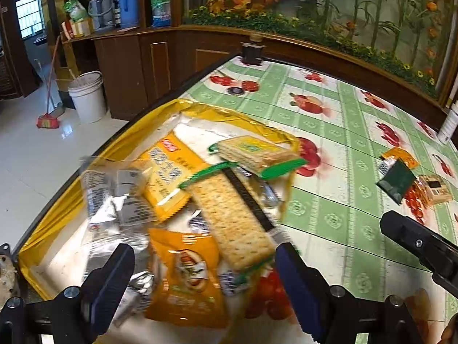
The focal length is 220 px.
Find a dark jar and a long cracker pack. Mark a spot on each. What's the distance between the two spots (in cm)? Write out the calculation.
Dark jar: pixel (252, 53), depth ≈ 53.1 cm
Long cracker pack: pixel (230, 220), depth ≈ 16.4 cm
Gap in the image plane ≈ 40.8 cm
Depth gap = 53.1 - 16.4 = 36.7 cm
Total distance = √(gap in the image plane² + depth gap²) = √(40.8² + 36.7²) = 54.9 cm
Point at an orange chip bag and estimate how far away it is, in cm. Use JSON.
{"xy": [188, 275], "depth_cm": 16.1}
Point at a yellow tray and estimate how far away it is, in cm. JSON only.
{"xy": [59, 218], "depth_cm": 18.5}
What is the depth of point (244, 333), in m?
0.153
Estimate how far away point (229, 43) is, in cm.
112.0
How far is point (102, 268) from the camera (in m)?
0.088
